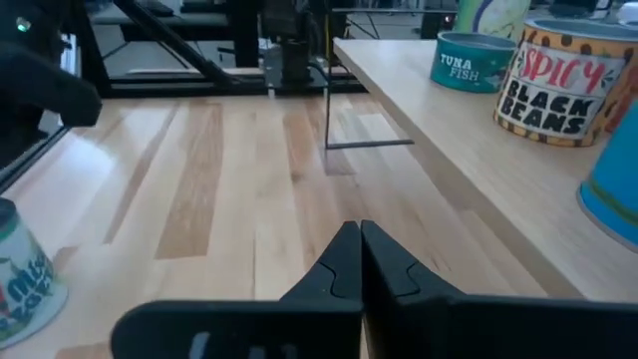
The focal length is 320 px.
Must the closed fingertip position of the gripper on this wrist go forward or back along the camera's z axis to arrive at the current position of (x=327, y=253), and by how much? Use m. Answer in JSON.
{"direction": "back", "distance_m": 0.030}

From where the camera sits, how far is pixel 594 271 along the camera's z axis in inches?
4.31

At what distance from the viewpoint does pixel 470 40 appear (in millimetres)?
282

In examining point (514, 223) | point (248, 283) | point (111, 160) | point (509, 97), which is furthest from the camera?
point (111, 160)

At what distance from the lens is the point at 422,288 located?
63 millimetres

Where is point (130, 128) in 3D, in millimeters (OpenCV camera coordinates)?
(-303, -84, 502)

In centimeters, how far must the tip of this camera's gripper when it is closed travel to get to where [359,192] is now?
27.7

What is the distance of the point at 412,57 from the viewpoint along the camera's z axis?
1.120 ft

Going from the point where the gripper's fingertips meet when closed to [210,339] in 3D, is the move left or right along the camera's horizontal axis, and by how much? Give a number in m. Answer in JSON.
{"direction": "left", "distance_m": 0.024}

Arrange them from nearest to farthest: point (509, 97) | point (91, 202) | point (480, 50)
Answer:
point (509, 97) < point (480, 50) < point (91, 202)

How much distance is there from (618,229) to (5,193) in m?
0.524

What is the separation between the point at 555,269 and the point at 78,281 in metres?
0.332

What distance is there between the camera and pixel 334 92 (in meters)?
0.658

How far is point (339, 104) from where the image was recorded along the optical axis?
0.612 m

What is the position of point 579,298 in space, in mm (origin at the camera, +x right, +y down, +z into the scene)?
(85, 39, 107)

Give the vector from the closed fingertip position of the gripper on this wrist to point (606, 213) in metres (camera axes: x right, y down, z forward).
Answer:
(0.104, -0.006, 0.022)

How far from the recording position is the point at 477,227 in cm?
34.3

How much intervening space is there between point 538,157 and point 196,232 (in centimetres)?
29.1

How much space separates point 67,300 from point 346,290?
0.958ft

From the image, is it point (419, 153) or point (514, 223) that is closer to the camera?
point (514, 223)

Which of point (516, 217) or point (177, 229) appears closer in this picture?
point (516, 217)

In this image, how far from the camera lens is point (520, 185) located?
0.494 feet

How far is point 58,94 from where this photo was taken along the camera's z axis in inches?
7.23

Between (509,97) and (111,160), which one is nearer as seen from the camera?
(509,97)

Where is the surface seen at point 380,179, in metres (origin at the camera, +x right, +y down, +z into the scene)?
(0.070, -0.004, 0.410)

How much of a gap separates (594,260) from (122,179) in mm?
439

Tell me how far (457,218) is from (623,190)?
0.759ft
